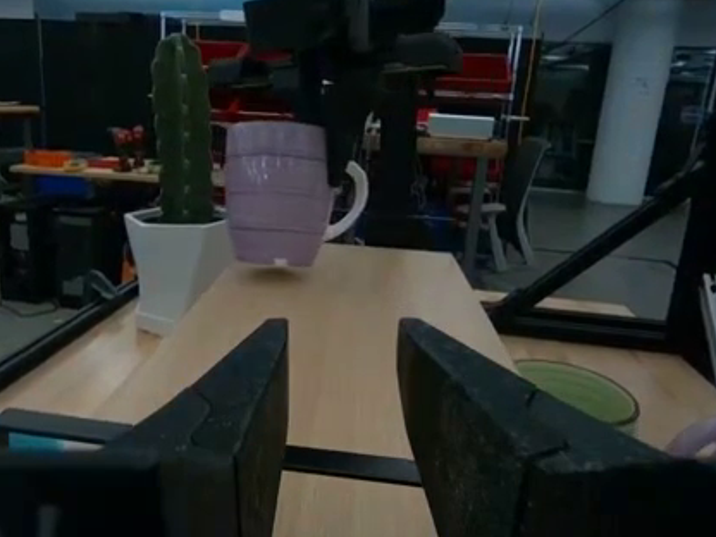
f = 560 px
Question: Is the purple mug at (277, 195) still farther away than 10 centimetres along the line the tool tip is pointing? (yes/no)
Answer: yes

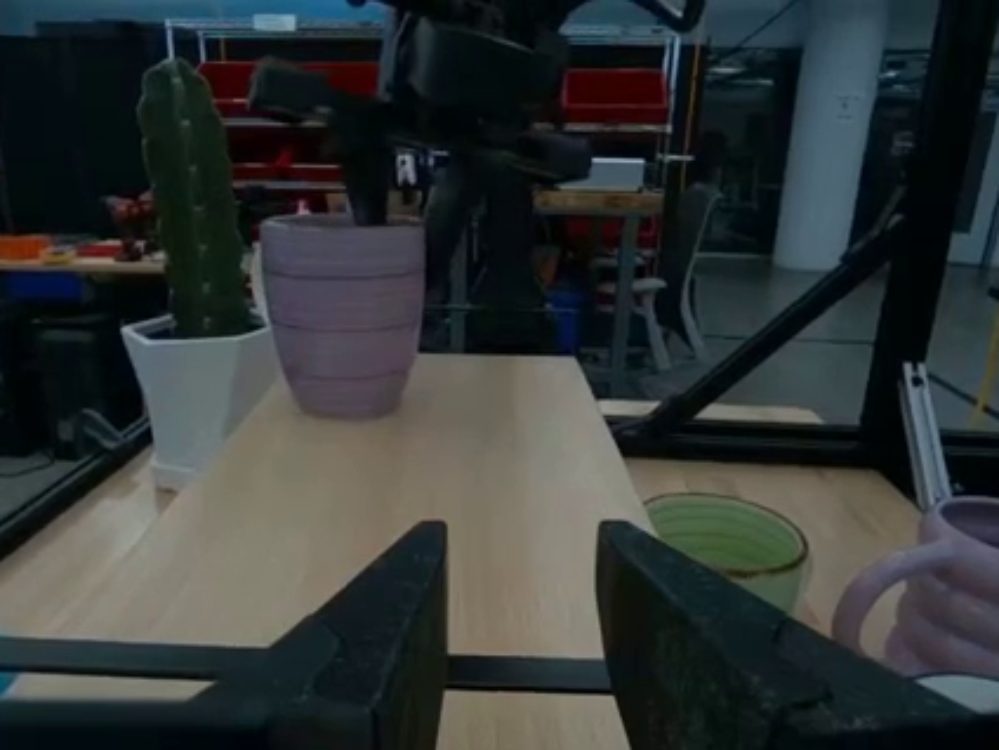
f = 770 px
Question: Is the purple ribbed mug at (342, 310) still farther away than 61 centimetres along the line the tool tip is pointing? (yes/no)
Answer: no

